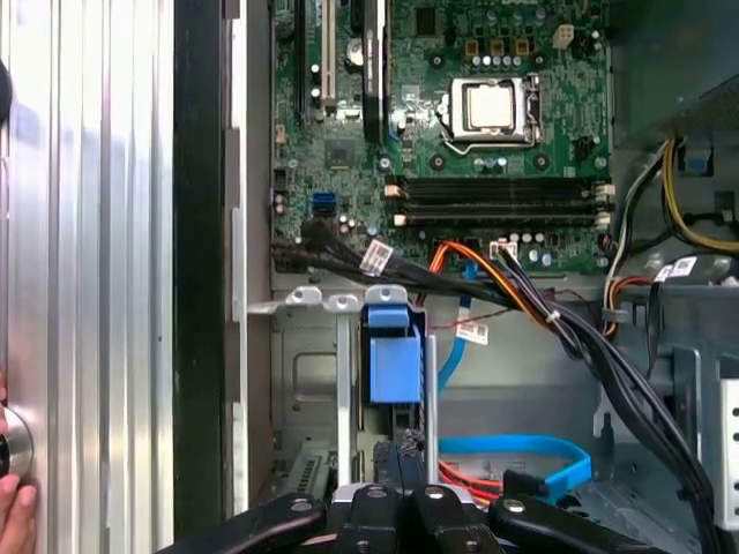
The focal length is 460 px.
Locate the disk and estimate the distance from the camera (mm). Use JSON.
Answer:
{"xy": [393, 357], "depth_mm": 189}

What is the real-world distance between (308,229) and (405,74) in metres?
0.142

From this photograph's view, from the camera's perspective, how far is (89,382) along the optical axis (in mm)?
348

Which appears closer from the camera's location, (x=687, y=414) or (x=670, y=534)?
(x=670, y=534)

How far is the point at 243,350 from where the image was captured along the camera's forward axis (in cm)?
17.9

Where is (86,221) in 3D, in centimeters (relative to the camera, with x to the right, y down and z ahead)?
(-21.7, -4.8, 35.0)

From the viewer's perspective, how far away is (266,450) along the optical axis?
0.306 metres

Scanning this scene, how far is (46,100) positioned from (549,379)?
0.442 meters

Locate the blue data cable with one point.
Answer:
(543,443)

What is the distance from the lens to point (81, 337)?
13.73 inches

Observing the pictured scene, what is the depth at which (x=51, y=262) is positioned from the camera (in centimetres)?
34.9

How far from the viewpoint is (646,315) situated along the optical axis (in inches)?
10.79

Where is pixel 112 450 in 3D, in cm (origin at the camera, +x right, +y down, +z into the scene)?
(-19.6, 12.8, 34.7)

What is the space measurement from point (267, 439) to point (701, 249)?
338 mm

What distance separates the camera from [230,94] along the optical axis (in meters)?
0.179

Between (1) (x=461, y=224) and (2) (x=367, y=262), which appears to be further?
(1) (x=461, y=224)

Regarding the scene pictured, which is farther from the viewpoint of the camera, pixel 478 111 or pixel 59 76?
pixel 59 76

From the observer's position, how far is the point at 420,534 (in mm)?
106

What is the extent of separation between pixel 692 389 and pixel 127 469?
41.4cm
